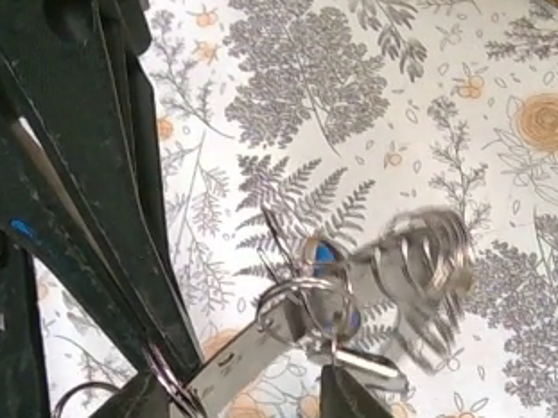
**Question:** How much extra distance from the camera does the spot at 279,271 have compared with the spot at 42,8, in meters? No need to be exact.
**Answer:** 0.31m.

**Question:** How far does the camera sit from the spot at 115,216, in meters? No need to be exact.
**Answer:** 0.13m.

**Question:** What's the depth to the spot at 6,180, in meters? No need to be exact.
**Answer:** 0.13m.

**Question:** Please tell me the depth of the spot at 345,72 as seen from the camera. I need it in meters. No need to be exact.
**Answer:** 0.48m.

